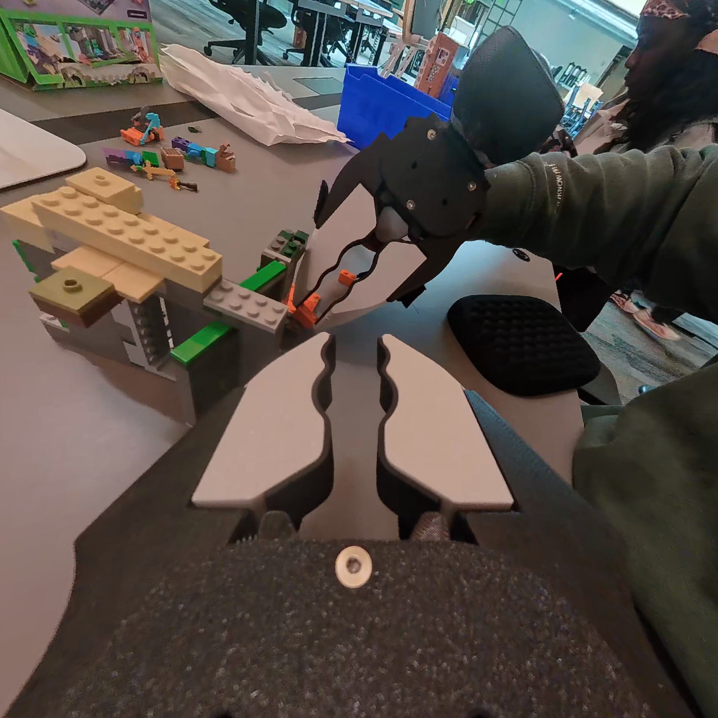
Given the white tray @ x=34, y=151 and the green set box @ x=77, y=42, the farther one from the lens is the green set box.
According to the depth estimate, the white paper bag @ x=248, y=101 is 43.1 centimeters from the camera.
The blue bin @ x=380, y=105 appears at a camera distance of 50.2 centimeters.
